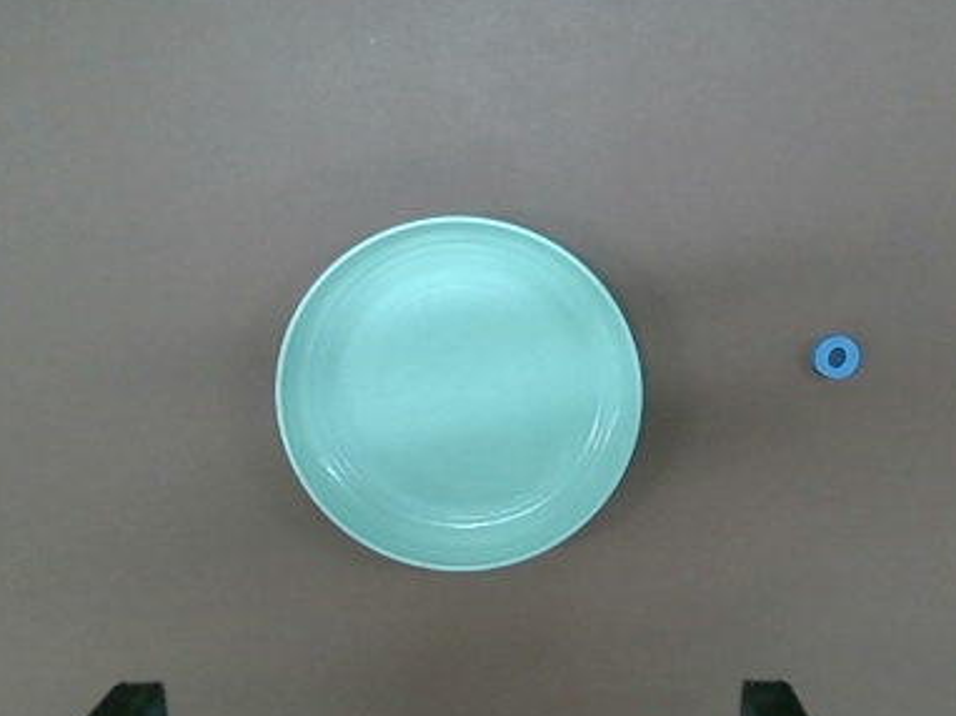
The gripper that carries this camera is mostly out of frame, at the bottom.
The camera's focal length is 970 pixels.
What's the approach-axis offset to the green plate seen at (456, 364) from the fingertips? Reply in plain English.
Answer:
For the fingertips to be even with the green plate seen at (456, 364), the arm must advance 38.0 centimetres.
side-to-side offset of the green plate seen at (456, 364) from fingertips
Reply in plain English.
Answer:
Taken left-right from the claw, the green plate seen at (456, 364) is located 2.5 centimetres left.
